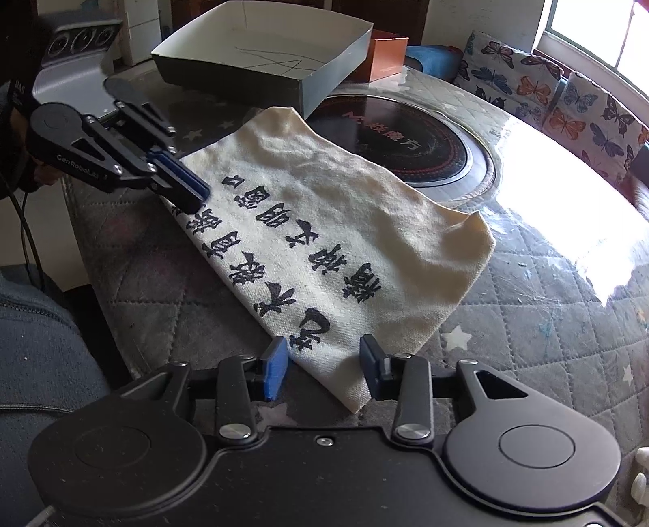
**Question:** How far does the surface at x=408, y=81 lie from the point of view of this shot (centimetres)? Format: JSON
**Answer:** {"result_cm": 45.7}

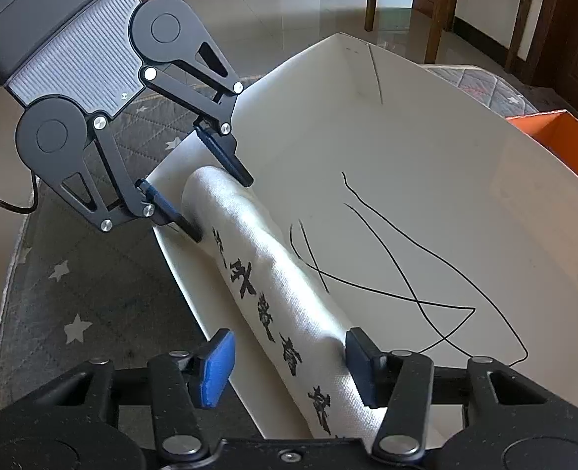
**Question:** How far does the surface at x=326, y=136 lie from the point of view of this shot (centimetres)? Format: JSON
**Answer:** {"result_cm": 28.3}

